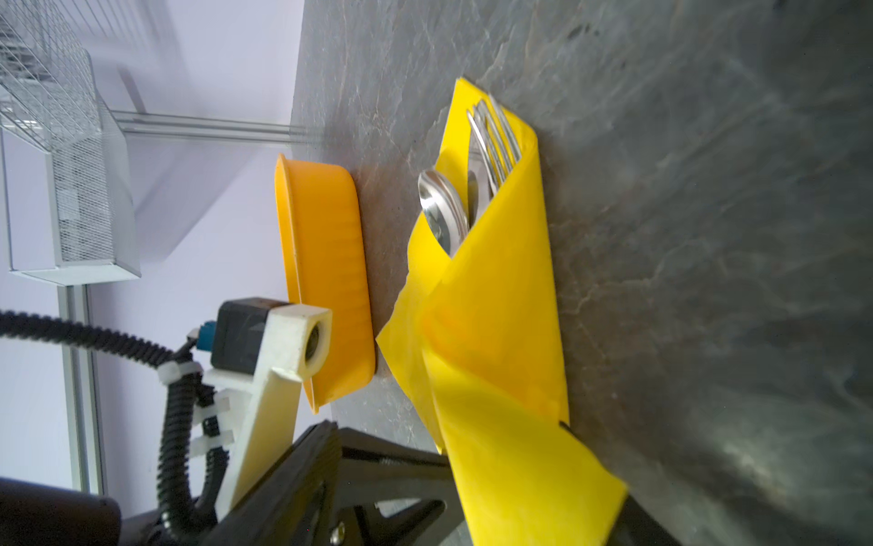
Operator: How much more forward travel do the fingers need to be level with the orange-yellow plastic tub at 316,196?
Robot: That'd be 21.4 cm.
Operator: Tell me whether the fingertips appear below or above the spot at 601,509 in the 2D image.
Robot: The fingertips appear above the spot at 601,509 in the 2D image.
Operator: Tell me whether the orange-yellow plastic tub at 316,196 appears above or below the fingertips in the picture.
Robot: In the picture, the orange-yellow plastic tub at 316,196 is above the fingertips.
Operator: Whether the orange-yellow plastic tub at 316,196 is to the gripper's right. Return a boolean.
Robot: False
